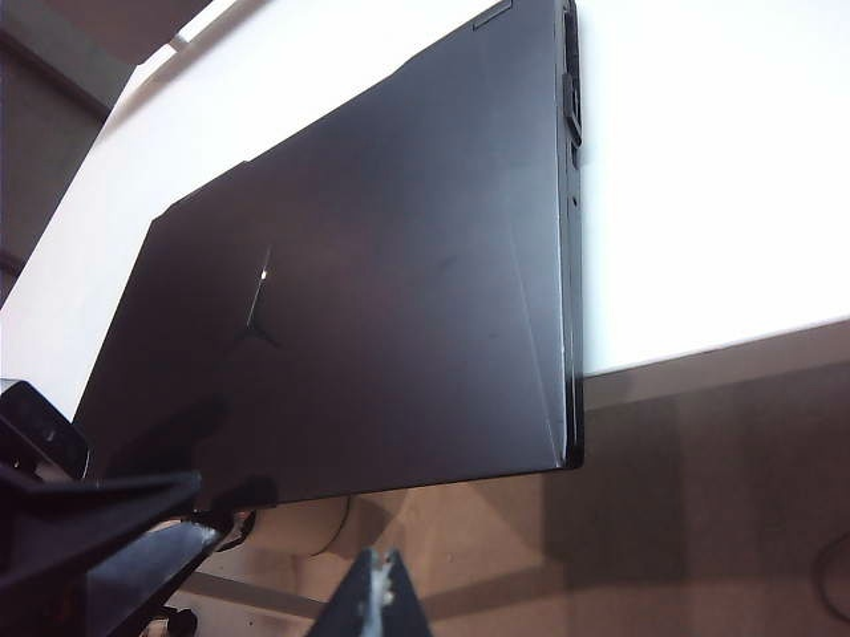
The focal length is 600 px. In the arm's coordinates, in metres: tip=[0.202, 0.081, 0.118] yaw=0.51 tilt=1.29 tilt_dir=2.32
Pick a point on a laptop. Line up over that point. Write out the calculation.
Laptop: at (347, 319)
Where the gripper would land: (608, 634)
Offset right in the picture ≈ -0.100 m
Offset up in the picture ≈ 0.135 m
Picture right, in the arm's axes = (cos(yaw), sin(yaw)) = (cos(0.51), sin(0.51)) = (0.873, 0.488)
Picture up, in the arm's axes = (-sin(yaw), cos(yaw)) = (-0.488, 0.873)
Move = offset right × picture right + offset up × picture up = -0.100 × (0.873, 0.488) + 0.135 × (-0.488, 0.873) = (-0.153, 0.069) m
Target = tip + move = (0.202, 0.081) + (-0.153, 0.069) = (0.049, 0.150) m
Length of the move = √((-0.153)² + 0.069²) = 0.168 m
Already lined up (within 0.02 m)? 0.168 ≥ 0.02, so no
